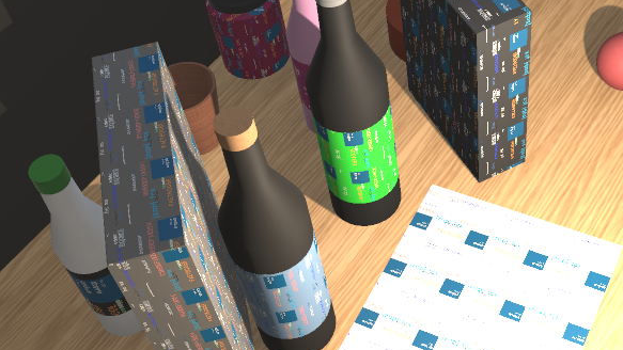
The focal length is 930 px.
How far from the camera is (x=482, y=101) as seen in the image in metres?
0.904

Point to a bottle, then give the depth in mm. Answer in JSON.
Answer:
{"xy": [82, 243], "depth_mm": 833}

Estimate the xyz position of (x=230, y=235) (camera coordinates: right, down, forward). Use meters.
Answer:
(-0.066, 0.049, 0.764)

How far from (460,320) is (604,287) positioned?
145 mm

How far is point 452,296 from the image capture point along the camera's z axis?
91.8 centimetres

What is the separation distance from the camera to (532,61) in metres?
1.102

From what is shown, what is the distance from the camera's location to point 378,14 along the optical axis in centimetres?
119.3

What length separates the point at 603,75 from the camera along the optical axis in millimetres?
1029

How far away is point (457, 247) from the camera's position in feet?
3.128

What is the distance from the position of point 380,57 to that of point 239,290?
0.377 m

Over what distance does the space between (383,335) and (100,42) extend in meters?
0.826

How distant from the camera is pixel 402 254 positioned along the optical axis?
0.958 m

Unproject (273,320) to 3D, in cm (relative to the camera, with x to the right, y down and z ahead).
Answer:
(-3.5, 13.2, 84.8)

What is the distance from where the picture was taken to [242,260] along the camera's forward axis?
0.780 m
